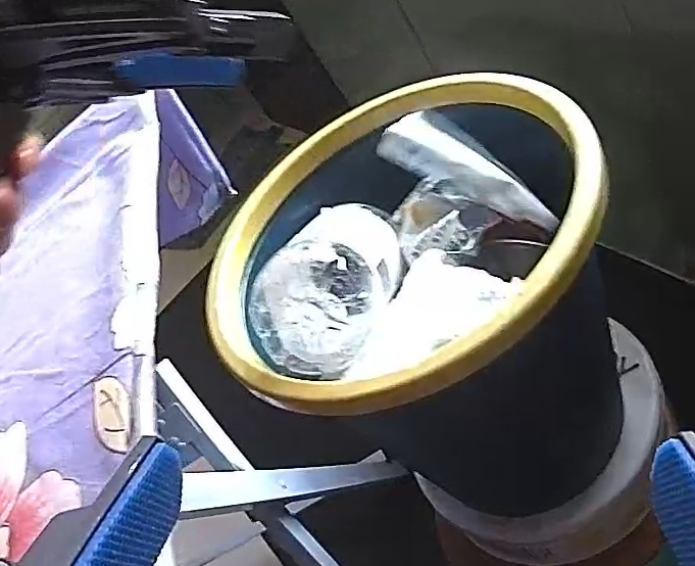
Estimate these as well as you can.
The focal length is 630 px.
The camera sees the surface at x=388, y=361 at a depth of 29.4 cm.
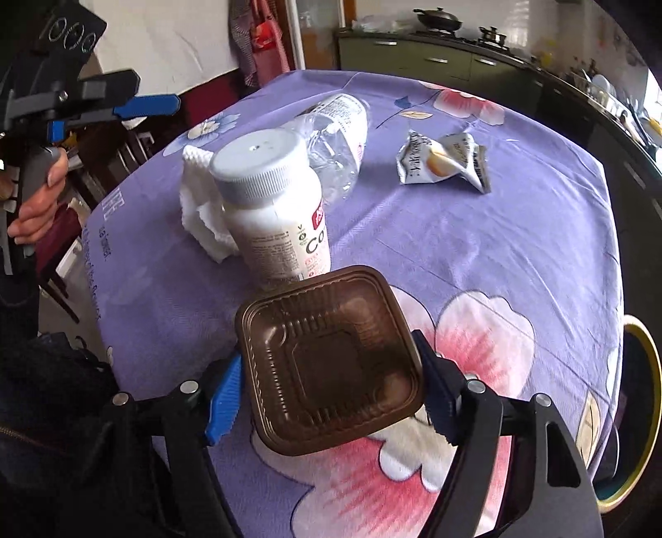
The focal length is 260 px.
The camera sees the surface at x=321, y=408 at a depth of 9.1 cm.
